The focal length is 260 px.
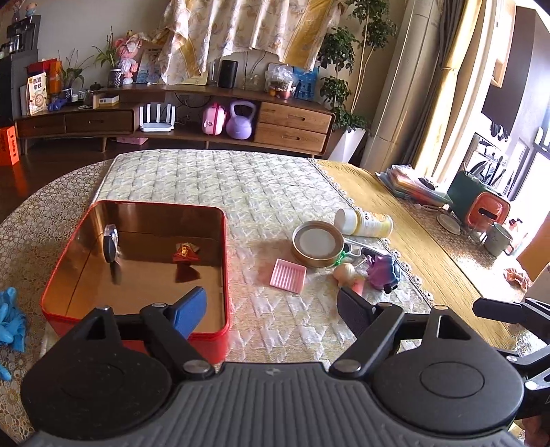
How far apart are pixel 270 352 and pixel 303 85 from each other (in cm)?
195.9

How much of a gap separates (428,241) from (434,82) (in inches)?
63.68

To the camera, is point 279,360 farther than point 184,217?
No

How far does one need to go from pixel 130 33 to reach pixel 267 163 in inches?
67.08

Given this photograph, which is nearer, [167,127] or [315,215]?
[315,215]

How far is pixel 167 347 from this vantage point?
0.211ft

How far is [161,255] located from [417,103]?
194.7cm

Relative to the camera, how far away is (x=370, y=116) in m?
1.809

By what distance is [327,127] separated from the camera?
66.17 inches

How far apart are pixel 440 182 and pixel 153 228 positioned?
6.703ft

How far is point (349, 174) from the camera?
702 mm

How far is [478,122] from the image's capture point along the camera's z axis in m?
1.387

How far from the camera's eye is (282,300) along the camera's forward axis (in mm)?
308

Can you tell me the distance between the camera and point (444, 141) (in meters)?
1.495

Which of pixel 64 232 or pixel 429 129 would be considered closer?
pixel 64 232

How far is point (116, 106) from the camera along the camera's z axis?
137.3 cm

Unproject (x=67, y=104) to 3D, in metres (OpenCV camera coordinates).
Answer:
(-1.562, -0.952, 1.317)

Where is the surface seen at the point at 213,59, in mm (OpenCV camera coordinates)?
(-400, -1159, 1450)

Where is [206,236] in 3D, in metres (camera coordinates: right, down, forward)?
(-0.092, 0.010, 0.351)

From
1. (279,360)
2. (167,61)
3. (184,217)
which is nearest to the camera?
(279,360)

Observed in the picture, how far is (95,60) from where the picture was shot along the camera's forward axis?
1.291 meters

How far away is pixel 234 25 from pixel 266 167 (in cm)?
142.6

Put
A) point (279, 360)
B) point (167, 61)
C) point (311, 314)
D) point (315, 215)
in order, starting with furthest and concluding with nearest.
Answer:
point (167, 61)
point (315, 215)
point (311, 314)
point (279, 360)
